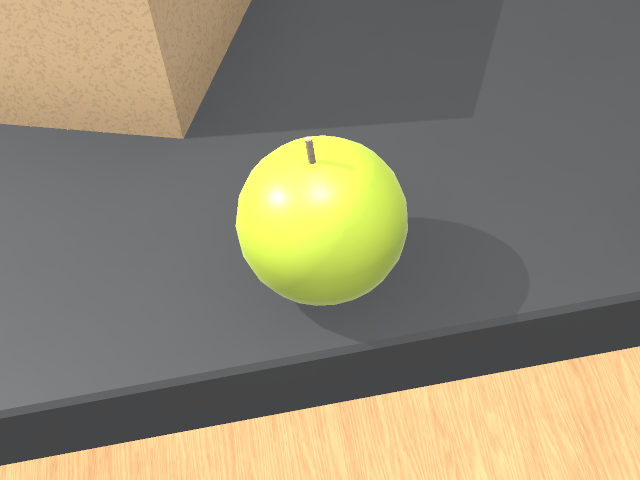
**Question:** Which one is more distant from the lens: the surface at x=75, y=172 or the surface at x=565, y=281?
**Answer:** The surface at x=75, y=172.

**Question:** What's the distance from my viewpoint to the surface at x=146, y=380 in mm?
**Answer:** About 434 mm.

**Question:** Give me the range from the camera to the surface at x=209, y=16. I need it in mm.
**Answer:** About 539 mm.

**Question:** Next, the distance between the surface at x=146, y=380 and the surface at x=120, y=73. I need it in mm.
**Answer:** About 138 mm.

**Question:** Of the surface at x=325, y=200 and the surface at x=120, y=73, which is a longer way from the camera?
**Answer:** The surface at x=120, y=73.

